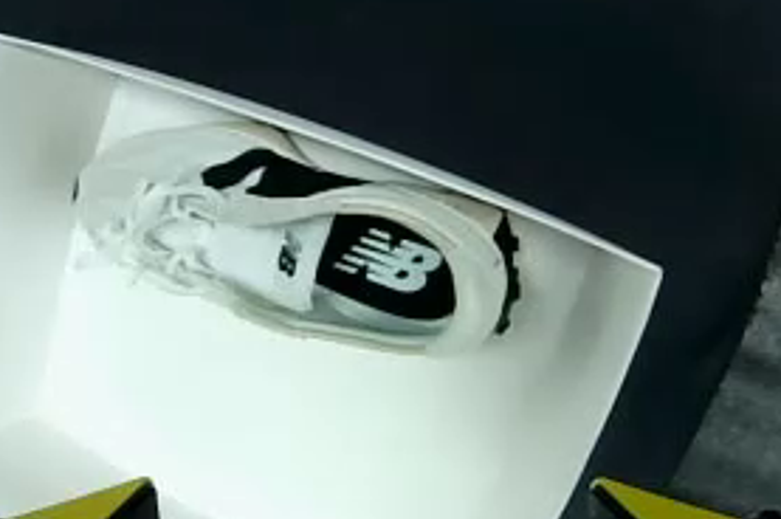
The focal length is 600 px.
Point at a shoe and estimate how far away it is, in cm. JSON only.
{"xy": [215, 210], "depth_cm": 31.6}
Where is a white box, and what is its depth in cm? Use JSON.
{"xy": [359, 497], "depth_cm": 40.1}
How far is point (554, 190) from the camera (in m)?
0.36
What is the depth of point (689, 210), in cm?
34.2
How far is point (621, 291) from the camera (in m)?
0.27
